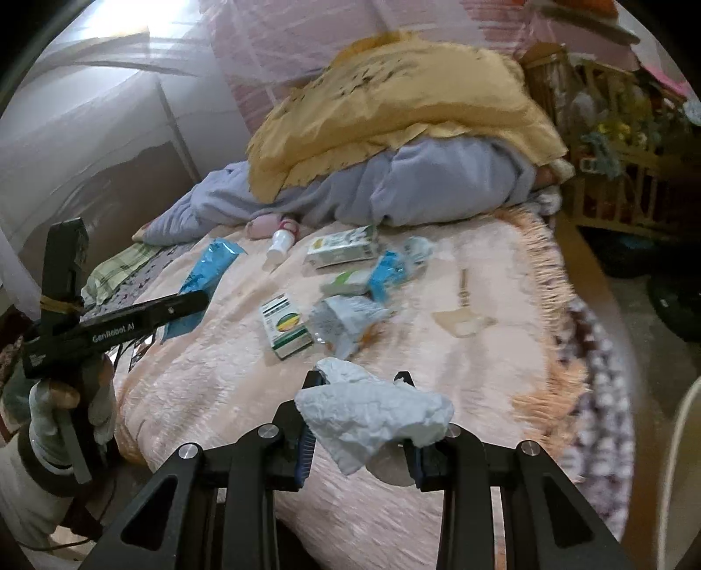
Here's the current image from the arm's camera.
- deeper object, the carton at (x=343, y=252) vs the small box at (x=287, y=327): carton
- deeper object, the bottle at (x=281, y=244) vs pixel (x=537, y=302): bottle at (x=281, y=244)
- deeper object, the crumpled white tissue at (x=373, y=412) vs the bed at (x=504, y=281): bed
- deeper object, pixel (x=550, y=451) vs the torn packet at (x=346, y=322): torn packet at (x=346, y=322)
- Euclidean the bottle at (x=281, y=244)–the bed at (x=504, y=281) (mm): 414
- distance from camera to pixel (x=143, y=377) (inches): 14.7
